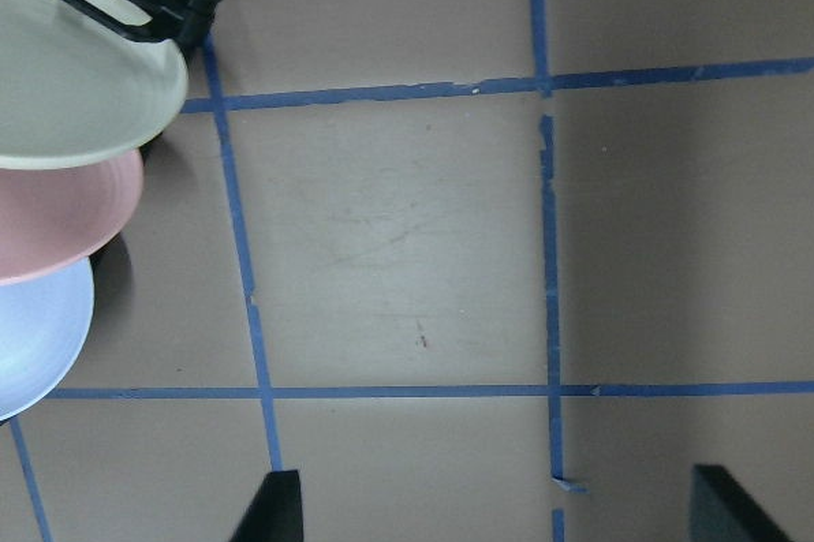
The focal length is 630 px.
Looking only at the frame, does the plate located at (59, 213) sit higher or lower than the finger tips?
higher
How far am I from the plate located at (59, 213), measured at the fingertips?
~14.9 inches
